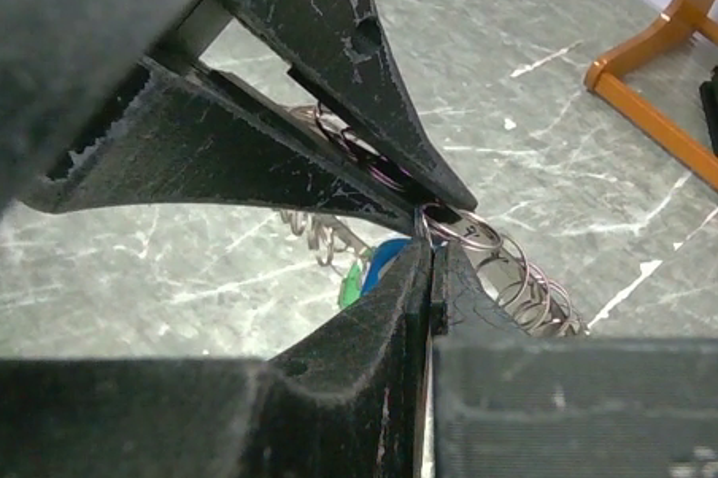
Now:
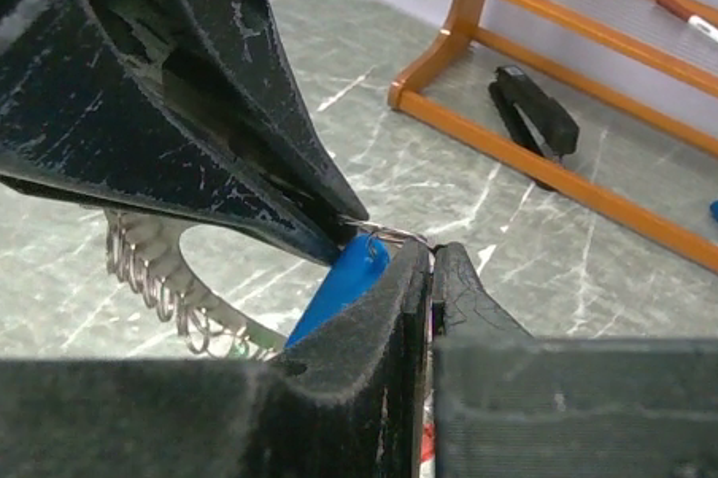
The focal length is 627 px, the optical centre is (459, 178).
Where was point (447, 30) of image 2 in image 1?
[667, 16]
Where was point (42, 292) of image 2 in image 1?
hidden
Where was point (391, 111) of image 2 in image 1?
[586, 92]
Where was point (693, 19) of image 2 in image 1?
out of view
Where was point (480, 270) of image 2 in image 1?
[637, 284]
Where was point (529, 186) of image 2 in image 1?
out of view
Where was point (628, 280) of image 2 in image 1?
out of view
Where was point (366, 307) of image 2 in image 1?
on the gripper
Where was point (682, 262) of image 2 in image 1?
out of view
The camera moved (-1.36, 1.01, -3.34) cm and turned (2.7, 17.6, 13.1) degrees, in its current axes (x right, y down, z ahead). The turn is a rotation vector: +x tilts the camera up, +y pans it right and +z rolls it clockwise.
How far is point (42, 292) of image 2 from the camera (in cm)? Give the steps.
Match in image 1: hidden, so can't triangulate
Depth by eye ~ 44.5 cm
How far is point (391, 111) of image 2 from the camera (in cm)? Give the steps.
Match in image 1: (586, 92)
Lens distortion: small
Corrected for the turn = (586, 92) rotated by (-2.7, -17.6, -13.1) degrees = (374, 118)
Disparity in x = 374 - 391 = -17 px
Pixels from centre = 374 - 459 = -85 px
Depth = (focal length * move right - pixels from centre * move ahead) / disparity = (627 * (-1.36) - (-85) * (-3.34)) / (-17) = (-852.72 - 283.9) / (-17) = -1136.62 / (-17) = 66.9 cm
